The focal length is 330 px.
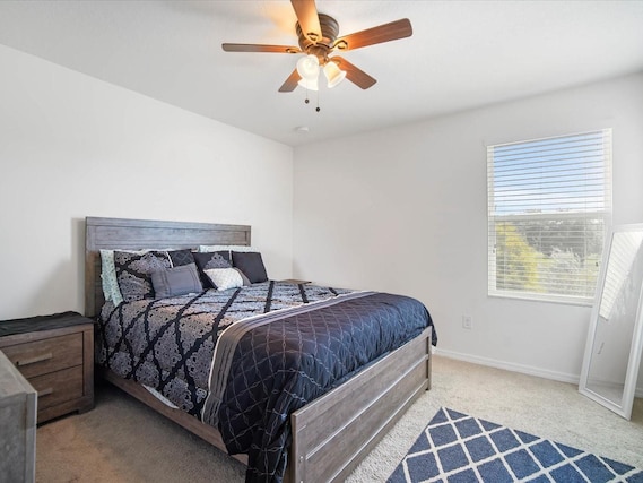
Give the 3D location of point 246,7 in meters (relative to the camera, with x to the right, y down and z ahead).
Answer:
(-0.42, -1.31, 1.88)

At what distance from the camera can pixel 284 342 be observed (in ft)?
4.96

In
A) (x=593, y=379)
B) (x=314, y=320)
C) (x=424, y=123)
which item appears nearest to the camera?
(x=314, y=320)

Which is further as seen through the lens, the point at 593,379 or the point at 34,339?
the point at 593,379

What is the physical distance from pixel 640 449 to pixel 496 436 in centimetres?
76

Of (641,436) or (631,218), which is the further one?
(631,218)

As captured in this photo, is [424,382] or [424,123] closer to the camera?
[424,382]

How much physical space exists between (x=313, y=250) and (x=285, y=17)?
9.47 ft

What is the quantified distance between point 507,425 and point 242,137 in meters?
3.74

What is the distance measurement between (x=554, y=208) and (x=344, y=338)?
7.85 ft

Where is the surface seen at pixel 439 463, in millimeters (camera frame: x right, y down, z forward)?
(629, 1185, 1776)

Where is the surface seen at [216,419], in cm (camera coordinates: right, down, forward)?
(-50, 85, 160)

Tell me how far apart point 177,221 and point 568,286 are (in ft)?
12.0

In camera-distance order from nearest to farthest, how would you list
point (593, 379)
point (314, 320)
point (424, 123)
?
point (314, 320), point (593, 379), point (424, 123)

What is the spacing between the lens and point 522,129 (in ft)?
9.90

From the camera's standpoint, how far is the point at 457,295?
3345 millimetres

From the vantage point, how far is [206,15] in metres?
1.96

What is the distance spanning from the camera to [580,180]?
2.79 metres

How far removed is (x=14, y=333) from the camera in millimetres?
2038

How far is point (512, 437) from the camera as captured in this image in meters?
2.00

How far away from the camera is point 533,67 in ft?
8.08

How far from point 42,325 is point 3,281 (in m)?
0.46

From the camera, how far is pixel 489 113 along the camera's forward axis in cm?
317
